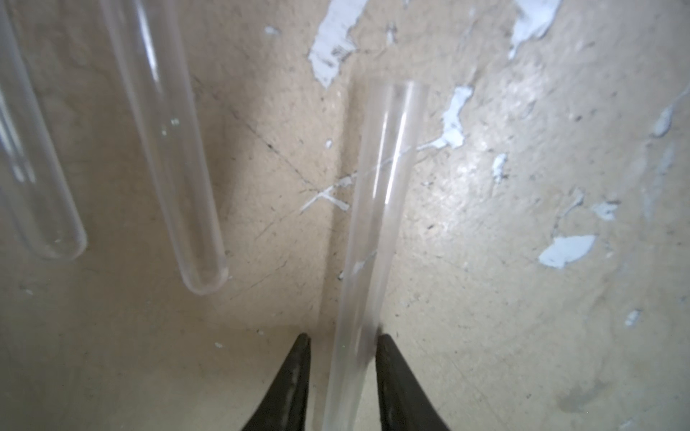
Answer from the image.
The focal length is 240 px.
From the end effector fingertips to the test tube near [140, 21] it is 116 mm.
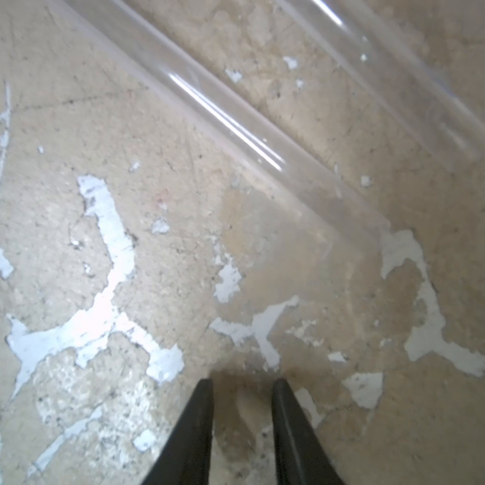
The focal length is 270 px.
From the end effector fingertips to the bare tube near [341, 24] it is 125 mm.
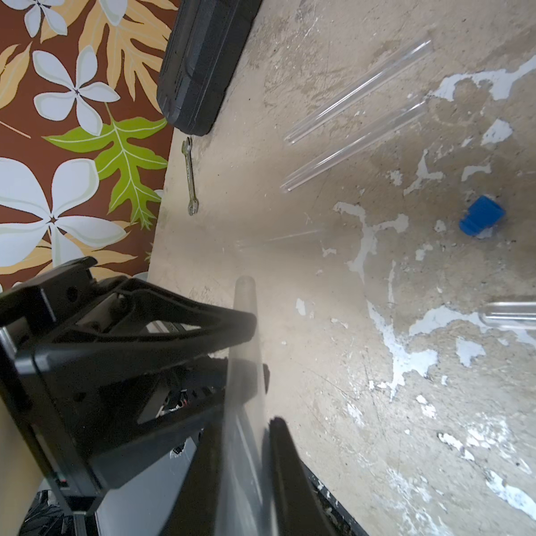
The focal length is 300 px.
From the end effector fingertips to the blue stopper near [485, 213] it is 185 mm.
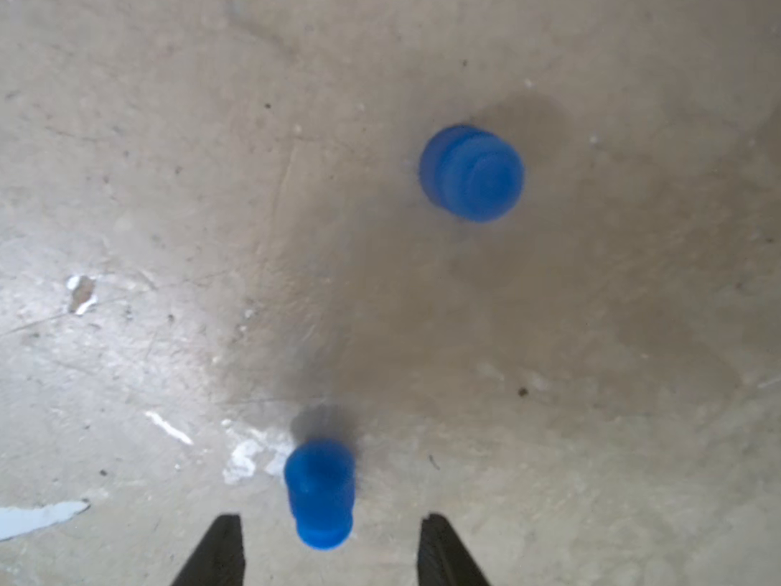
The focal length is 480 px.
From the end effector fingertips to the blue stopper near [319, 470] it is 19 mm.
